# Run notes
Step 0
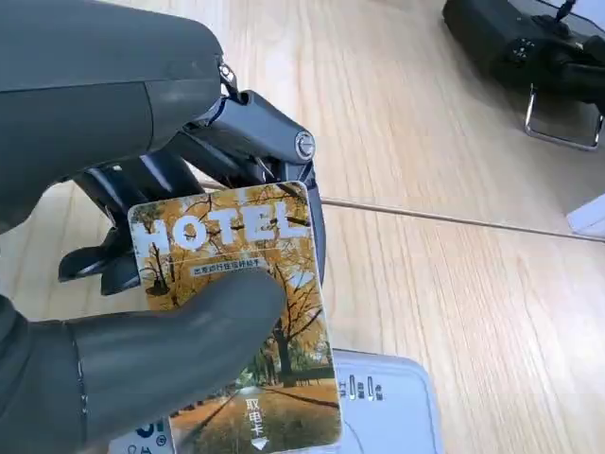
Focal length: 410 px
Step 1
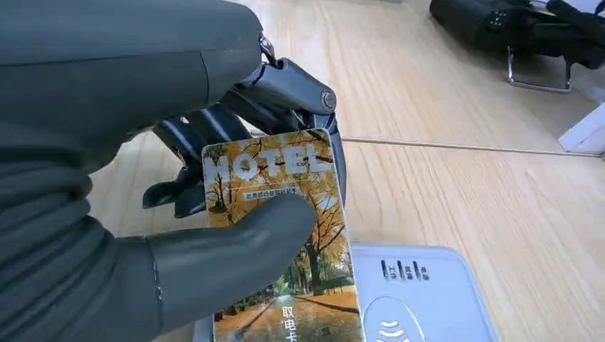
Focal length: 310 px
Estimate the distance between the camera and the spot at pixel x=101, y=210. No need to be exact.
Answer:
162mm
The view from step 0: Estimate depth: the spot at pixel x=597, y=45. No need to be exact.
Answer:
349mm
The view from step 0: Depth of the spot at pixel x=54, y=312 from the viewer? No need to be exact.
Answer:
162mm
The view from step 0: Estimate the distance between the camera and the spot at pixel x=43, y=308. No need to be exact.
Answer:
161mm
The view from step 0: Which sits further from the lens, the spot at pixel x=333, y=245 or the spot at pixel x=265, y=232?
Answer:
the spot at pixel x=333, y=245
